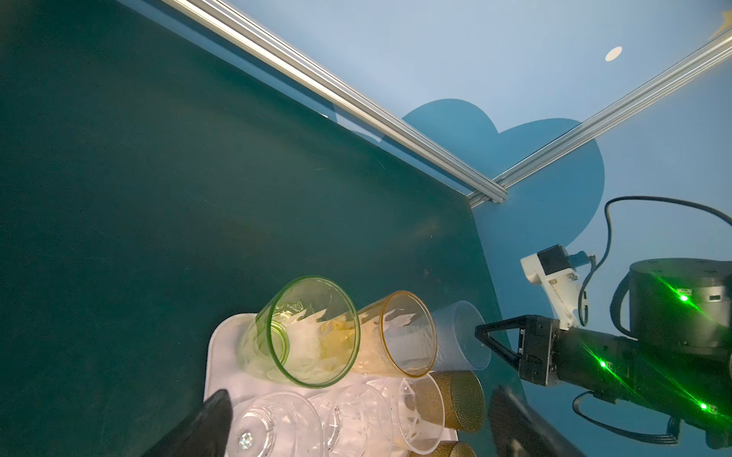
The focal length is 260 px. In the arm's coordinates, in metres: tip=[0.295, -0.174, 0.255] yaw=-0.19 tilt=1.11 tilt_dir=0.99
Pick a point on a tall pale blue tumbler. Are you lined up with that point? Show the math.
Tall pale blue tumbler: at (463, 353)
Going straight down, the gripper lands at: (217, 394)
Error right in the image ≈ 0.272 m
Error up in the image ≈ 0.045 m
Image right, in the arm's axes = (cos(yaw), sin(yaw)) = (cos(-0.19), sin(-0.19)) = (0.982, -0.189)
Image up, in the arm's axes = (-sin(yaw), cos(yaw)) = (0.189, 0.982)
Move = error right × image right + error up × image up = 0.272 × (0.982, -0.189) + 0.045 × (0.189, 0.982) = (0.276, -0.007) m
Target = tip + move = (0.295, -0.174) + (0.276, -0.007) = (0.571, -0.181) m
Length of the move = √(0.276² + (-0.007)²) = 0.276 m
Lined up (within 0.02 m)? 0.276 ≥ 0.02, so no
